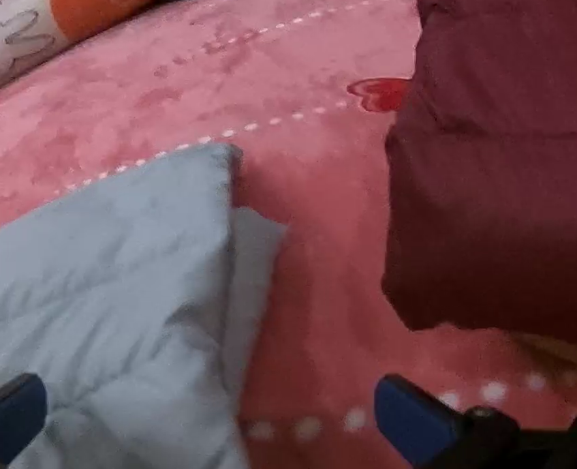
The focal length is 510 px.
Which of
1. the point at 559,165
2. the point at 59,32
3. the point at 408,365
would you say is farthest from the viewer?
the point at 59,32

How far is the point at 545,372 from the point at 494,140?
9.6 centimetres

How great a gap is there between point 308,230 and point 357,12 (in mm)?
295

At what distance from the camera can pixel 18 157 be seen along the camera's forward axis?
479mm

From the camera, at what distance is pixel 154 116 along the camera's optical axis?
0.434 m

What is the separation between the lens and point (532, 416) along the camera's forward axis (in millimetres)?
155

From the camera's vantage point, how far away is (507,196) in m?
0.115

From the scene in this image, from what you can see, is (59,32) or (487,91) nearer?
(487,91)

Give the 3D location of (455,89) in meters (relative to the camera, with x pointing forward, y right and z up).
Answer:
(0.127, 0.045, 0.038)

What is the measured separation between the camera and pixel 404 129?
0.134 m

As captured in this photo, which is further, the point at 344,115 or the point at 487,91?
the point at 344,115

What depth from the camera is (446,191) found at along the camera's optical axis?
124mm

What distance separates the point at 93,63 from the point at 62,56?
177 mm

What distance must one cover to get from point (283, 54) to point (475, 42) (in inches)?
12.99

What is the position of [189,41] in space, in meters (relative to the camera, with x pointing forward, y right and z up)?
(0.543, -0.107, 0.222)

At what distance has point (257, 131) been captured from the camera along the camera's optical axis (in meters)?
0.349

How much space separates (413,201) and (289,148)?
0.197 metres

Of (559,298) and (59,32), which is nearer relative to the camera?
(559,298)

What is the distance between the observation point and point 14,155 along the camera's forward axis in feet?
1.595

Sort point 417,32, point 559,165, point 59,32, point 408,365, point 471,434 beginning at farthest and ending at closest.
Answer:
point 59,32 > point 417,32 > point 408,365 > point 559,165 > point 471,434

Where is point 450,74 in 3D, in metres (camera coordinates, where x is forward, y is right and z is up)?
(0.129, 0.045, 0.043)

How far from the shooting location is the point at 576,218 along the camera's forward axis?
0.105 meters

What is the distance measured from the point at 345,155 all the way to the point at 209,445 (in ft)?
0.674
